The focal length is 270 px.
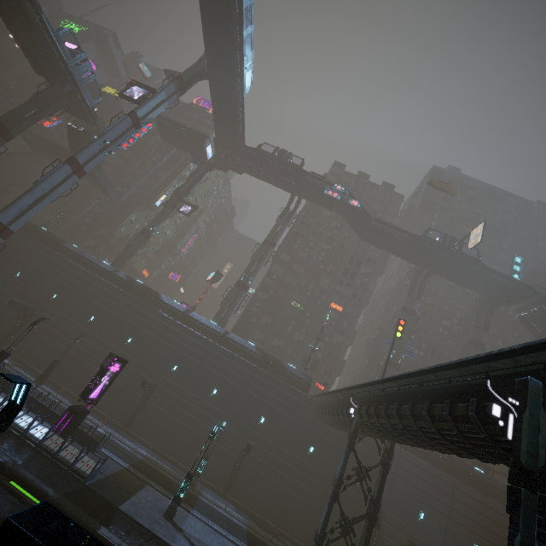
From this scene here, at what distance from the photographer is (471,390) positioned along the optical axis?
9.38m

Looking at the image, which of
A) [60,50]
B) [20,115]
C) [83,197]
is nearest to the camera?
[20,115]

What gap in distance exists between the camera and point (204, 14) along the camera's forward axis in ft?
106

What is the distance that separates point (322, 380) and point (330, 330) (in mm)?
8027

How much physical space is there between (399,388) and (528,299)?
40.6 m

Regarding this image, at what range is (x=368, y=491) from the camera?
56.6 ft

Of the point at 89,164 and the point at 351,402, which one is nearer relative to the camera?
the point at 351,402

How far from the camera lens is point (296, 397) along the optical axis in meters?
31.5

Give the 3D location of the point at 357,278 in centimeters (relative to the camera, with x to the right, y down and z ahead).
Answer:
(1585, 105, 5150)

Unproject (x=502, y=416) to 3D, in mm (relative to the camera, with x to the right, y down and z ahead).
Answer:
(7211, 4525, 8594)

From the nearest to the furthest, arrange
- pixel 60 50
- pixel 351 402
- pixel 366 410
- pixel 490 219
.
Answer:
1. pixel 366 410
2. pixel 351 402
3. pixel 60 50
4. pixel 490 219

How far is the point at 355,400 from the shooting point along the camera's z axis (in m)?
22.7

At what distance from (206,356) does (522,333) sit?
55377mm

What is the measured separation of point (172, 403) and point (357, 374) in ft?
111

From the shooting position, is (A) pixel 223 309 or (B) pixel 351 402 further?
(A) pixel 223 309

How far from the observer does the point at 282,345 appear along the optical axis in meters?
43.8

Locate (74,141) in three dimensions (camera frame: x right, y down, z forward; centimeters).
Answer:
(-2999, -1993, 4128)

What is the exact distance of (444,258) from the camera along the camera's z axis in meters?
40.5

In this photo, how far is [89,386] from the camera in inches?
714

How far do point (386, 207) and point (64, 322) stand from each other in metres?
59.2

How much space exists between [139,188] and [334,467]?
59311 millimetres

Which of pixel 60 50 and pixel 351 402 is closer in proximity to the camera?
pixel 351 402

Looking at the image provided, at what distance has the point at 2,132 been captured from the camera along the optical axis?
3033 centimetres
